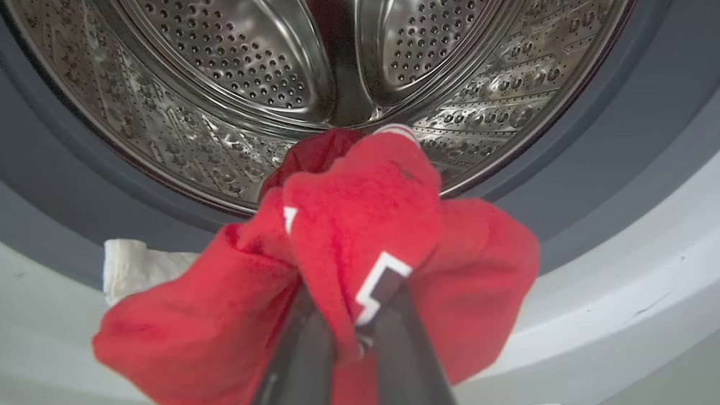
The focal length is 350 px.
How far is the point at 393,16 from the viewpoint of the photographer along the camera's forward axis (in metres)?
0.47

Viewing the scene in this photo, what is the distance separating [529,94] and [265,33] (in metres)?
0.34

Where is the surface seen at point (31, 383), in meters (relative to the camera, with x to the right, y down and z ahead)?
(-0.198, 0.109, 0.201)

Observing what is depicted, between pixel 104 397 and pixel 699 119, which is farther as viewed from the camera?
pixel 104 397

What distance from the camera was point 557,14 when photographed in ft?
1.32

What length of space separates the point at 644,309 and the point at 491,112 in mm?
290

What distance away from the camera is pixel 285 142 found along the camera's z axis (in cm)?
52.6

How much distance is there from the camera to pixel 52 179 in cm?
16.1

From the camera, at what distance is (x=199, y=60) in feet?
1.60

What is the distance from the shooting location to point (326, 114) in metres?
0.56

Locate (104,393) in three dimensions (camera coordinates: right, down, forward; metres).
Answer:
(-0.165, 0.124, 0.219)

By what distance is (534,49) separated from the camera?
0.42 m

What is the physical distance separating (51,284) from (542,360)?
0.31 metres

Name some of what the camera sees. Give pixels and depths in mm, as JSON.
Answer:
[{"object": "steel drum", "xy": [226, 59], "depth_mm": 491}]

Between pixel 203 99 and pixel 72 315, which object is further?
pixel 203 99

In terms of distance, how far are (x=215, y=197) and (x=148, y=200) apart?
49 millimetres

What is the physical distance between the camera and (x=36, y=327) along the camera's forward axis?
0.638 ft

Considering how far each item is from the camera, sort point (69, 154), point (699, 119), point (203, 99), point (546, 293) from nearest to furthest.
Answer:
1. point (699, 119)
2. point (69, 154)
3. point (546, 293)
4. point (203, 99)
